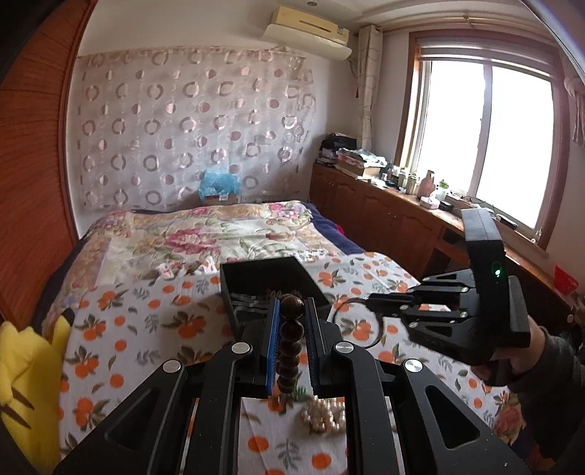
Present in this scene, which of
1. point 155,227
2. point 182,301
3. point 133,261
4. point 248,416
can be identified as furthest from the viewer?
point 155,227

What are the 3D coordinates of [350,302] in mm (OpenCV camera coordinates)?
(102, 94, 379)

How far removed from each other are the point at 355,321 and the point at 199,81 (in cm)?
206.7

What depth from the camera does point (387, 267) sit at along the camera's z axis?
0.501m

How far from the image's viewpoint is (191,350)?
0.827 feet

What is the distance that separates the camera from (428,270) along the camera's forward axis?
1.318 m

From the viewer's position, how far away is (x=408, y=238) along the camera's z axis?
1.393 m

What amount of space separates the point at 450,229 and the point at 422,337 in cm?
126.8

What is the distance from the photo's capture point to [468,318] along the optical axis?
0.483 ft

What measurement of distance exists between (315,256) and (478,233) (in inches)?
36.21

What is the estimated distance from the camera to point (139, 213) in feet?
3.759

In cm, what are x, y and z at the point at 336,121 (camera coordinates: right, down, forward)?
(48.0, -137.8, 211.8)

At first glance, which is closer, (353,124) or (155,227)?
(155,227)

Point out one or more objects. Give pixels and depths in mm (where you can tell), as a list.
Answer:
- yellow plush toy [26,369]
- brown wooden bead bracelet [290,344]
- pearl strand [324,415]
- wooden cabinet [384,219]: 1566 mm

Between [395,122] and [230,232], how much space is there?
5.872ft

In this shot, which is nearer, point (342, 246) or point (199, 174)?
point (342, 246)

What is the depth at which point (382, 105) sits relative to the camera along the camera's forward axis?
177.4 centimetres

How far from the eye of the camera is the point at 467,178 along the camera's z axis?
1.342 meters
